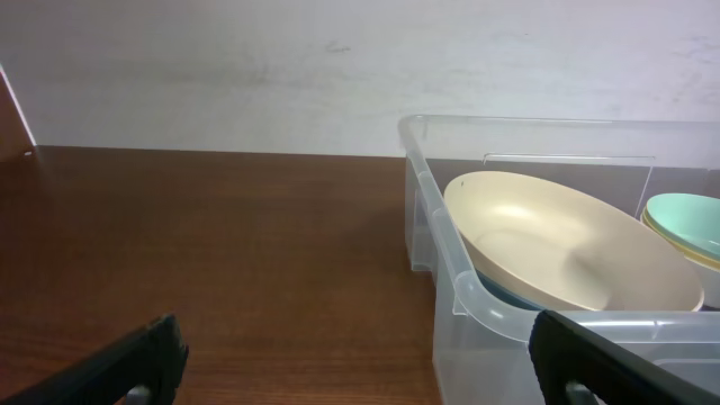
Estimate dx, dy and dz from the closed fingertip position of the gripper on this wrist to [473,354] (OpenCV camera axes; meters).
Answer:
(0.063, 0.050, 0.107)

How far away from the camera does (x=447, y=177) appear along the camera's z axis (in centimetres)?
40.6

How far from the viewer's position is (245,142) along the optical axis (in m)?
0.622

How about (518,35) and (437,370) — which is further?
(518,35)

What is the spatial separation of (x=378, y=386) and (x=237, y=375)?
103mm

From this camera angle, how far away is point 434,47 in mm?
545

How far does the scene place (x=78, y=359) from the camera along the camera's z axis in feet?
0.897

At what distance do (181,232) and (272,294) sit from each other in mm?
156

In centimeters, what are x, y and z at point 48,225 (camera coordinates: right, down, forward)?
(-36.6, 2.6, 42.2)

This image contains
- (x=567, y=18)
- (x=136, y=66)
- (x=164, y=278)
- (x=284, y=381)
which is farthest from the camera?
(x=136, y=66)

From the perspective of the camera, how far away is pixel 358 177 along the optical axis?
0.559m

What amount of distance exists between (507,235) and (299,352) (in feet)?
0.772

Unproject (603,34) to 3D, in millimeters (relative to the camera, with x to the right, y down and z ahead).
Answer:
(356, -249, 531)

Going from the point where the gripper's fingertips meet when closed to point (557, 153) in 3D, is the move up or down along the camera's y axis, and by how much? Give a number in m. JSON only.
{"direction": "up", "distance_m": 0.088}

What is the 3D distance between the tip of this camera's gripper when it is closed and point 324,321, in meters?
0.231

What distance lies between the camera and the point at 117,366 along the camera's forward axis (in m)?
0.070

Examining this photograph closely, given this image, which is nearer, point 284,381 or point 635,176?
point 284,381

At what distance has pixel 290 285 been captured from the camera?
0.351m

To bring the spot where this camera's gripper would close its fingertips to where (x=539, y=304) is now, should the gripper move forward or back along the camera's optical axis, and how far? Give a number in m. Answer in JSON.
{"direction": "forward", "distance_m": 0.143}

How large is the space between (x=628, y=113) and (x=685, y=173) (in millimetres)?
220

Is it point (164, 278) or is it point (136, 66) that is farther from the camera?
point (136, 66)

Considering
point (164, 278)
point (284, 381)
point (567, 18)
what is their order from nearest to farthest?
point (284, 381) → point (164, 278) → point (567, 18)

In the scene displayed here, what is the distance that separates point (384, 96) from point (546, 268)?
36.0cm

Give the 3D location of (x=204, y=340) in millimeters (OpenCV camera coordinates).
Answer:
(-127, 110, 292)

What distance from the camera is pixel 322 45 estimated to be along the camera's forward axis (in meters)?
0.546

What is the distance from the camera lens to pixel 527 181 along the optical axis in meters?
0.392

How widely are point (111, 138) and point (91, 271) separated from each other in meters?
0.355
